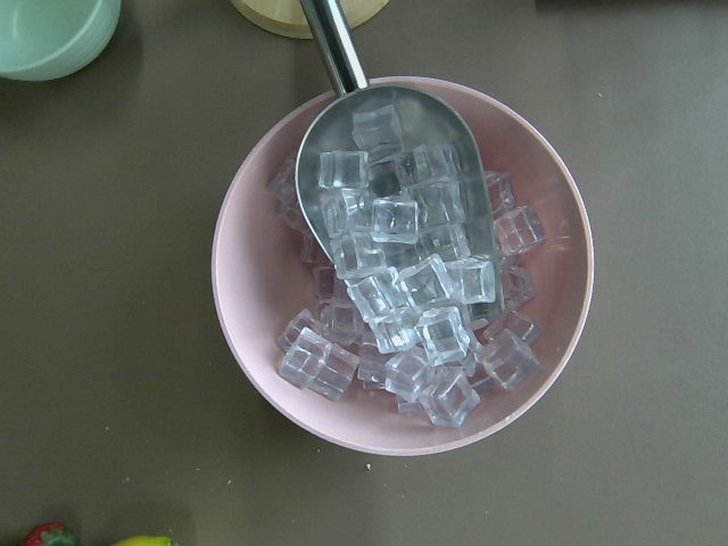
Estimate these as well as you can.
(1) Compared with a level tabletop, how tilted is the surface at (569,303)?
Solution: 79 deg.
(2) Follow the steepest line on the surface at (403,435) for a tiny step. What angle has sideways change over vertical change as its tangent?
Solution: 11 deg.
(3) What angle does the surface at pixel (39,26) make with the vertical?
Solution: 83 deg.
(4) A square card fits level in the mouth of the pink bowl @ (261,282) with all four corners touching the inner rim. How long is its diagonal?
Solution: 19.0 cm.
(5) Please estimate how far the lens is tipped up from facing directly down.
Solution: 6 deg.
